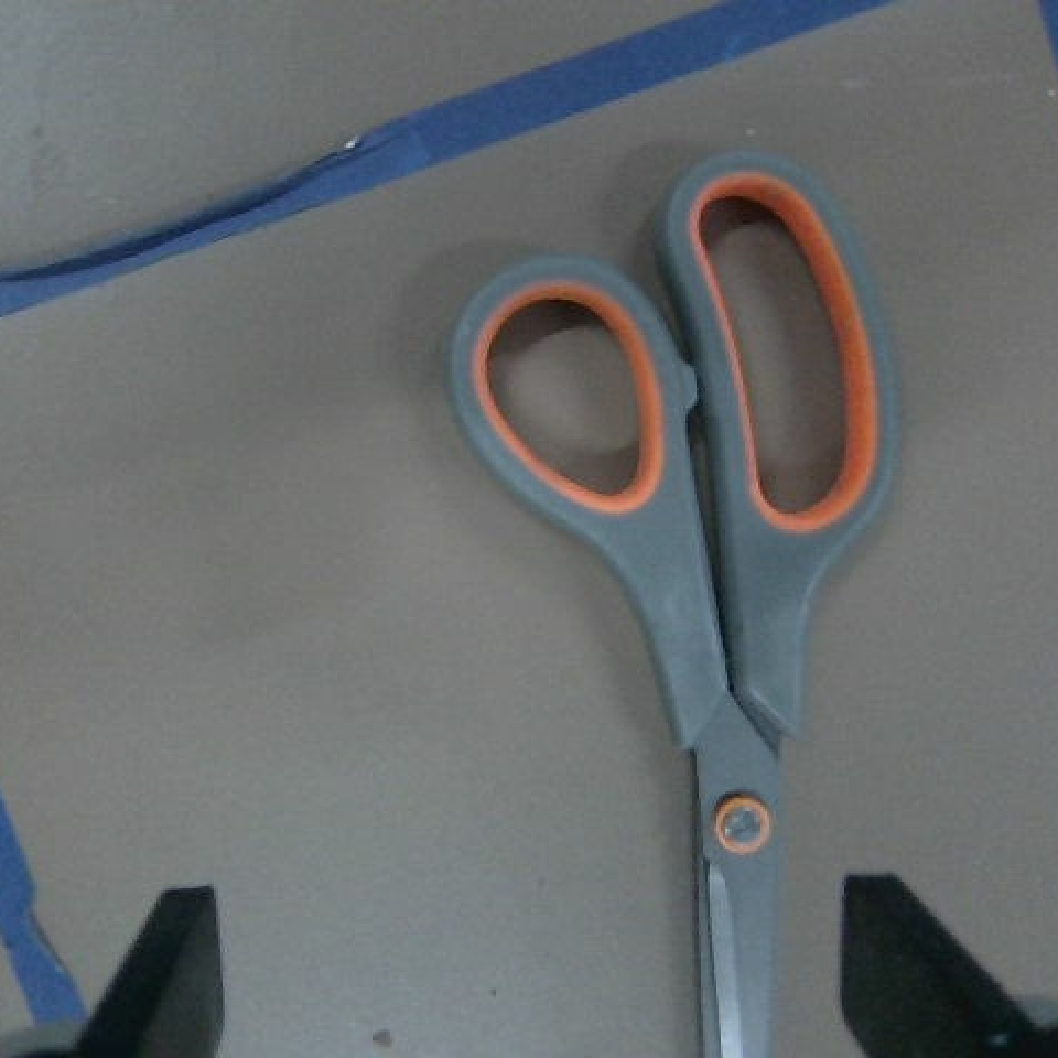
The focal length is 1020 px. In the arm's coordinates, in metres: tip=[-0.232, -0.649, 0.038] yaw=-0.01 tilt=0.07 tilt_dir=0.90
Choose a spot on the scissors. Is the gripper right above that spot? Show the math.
Scissors: at (708, 598)
Going straight down, the gripper lands at: (503, 827)
Error right in the image: about 0.037 m
Error up in the image: about 0.045 m
Image right, in the arm's axes = (cos(yaw), sin(yaw)) = (cos(-0.01), sin(-0.01)) = (1.000, -0.010)
Image up, in the arm's axes = (-sin(yaw), cos(yaw)) = (0.010, 1.000)
Move = error right * image right + error up * image up = 0.037 * (1.000, -0.010) + 0.045 * (0.010, 1.000) = (0.037, 0.045) m
Goal = tip + move = (-0.232, -0.649) + (0.037, 0.045) = (-0.195, -0.604) m
Distance to move = sqrt(0.037^2 + 0.045^2) = 0.058 m
Lined up (within 0.02 m)? 0.058 >= 0.02, so no
